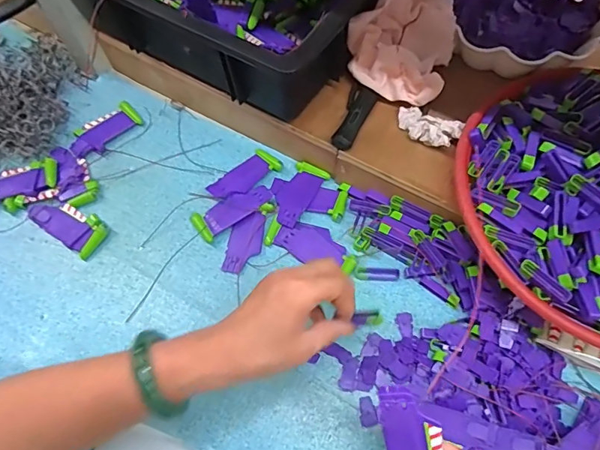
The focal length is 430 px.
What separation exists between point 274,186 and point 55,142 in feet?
0.914

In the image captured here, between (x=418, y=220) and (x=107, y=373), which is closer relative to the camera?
(x=107, y=373)

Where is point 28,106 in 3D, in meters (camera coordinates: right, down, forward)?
(-0.322, -0.140, 0.548)

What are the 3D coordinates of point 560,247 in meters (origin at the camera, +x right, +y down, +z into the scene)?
(0.232, 0.021, 0.374)

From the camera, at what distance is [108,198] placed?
20.51 inches

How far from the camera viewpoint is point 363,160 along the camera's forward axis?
1.550 feet

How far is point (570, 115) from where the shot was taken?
1.434 ft

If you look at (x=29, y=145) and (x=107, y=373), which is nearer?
(x=107, y=373)

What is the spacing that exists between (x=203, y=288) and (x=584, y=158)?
40.0cm

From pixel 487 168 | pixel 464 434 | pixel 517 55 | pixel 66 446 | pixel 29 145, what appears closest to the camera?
pixel 66 446

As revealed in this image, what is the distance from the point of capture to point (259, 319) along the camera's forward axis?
12.57 inches

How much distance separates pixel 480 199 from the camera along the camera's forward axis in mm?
410

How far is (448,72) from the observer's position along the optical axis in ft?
1.709

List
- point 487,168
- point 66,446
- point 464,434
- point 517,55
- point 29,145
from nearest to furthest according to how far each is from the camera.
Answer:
point 66,446, point 464,434, point 487,168, point 517,55, point 29,145

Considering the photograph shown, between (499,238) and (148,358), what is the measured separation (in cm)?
31.7

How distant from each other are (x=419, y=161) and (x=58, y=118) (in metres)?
0.443

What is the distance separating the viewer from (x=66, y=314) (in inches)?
18.08

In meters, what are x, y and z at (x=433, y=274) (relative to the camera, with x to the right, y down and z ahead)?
(0.142, 0.052, 0.451)

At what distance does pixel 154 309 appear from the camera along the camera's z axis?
1.498ft

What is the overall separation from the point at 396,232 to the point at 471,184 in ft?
0.297

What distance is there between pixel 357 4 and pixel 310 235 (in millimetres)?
234

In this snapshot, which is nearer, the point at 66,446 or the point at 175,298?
the point at 66,446

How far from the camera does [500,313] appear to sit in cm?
40.9
